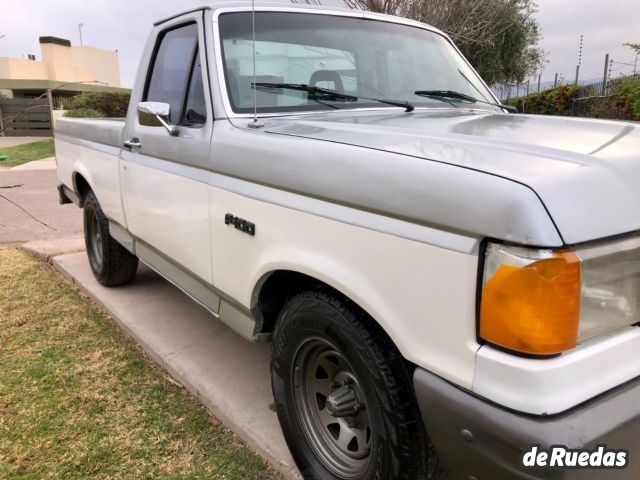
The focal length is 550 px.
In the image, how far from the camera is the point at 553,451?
135 cm

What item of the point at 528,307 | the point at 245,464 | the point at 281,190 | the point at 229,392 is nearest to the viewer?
the point at 528,307

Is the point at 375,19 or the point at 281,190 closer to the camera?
the point at 281,190

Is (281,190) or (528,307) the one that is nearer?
(528,307)

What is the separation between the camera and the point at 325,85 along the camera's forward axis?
9.74 ft

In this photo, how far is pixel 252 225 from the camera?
230 centimetres

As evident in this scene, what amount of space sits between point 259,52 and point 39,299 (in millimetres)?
3023

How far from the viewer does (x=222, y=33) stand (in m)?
2.84

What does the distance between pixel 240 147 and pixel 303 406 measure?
3.72 feet

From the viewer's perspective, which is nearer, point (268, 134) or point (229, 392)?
point (268, 134)

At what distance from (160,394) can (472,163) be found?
2331 mm

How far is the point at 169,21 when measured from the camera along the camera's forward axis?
11.3ft

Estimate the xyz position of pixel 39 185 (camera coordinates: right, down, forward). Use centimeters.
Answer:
(-568, -110, 1123)

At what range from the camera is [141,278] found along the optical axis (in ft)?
16.6

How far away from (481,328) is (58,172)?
5.28 metres

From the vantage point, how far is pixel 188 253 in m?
2.96

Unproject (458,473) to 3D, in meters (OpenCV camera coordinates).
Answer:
(0.40, 0.68, 1.61)

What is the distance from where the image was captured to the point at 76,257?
18.5 ft

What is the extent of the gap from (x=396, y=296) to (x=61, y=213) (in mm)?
7783

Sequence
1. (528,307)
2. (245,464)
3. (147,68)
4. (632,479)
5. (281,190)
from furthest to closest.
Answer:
(147,68) → (245,464) → (281,190) → (632,479) → (528,307)

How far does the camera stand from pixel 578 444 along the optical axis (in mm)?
1373

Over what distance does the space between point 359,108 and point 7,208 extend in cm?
780

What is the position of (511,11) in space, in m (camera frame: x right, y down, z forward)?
(5.95, -7.10, 17.25)
